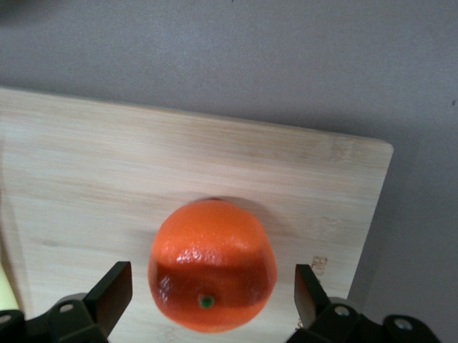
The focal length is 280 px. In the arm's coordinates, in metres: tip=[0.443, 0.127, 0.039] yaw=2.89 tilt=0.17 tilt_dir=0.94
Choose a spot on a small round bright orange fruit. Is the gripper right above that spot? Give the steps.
Small round bright orange fruit: at (212, 268)
Where the gripper would land: (213, 279)
Gap right in the picture ≈ 0.002 m
Gap up in the picture ≈ 0.019 m
Picture right, in the arm's axes = (cos(yaw), sin(yaw)) = (cos(2.89), sin(2.89)) = (-0.969, 0.249)
Picture up, in the arm's axes = (-sin(yaw), cos(yaw)) = (-0.249, -0.969)
Move = gap right × picture right + gap up × picture up = 0.002 × (-0.969, 0.249) + 0.019 × (-0.249, -0.969) = (-0.007, -0.018) m
Goal = tip + move = (0.443, 0.127) + (-0.007, -0.018) = (0.436, 0.109) m
Distance to move = √((-0.007)² + (-0.018)²) = 0.019 m
Lined up (within 0.02 m)? 0.019 < 0.02, so yes
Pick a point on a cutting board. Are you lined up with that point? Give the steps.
Cutting board: at (96, 171)
Where the gripper would land: (213, 279)
Gap right in the picture ≈ -0.081 m
Gap up in the picture ≈ 0.059 m
Picture right, in the arm's axes = (cos(yaw), sin(yaw)) = (cos(2.89), sin(2.89)) = (-0.969, 0.249)
Picture up, in the arm's axes = (-sin(yaw), cos(yaw)) = (-0.249, -0.969)
Move = gap right × picture right + gap up × picture up = -0.081 × (-0.969, 0.249) + 0.059 × (-0.249, -0.969) = (0.064, -0.077) m
Goal = tip + move = (0.443, 0.127) + (0.064, -0.077) = (0.507, 0.050) m
Distance to move = √(0.064² + (-0.077)²) = 0.100 m
Lined up (within 0.02 m)? 0.100 ≥ 0.02, so no
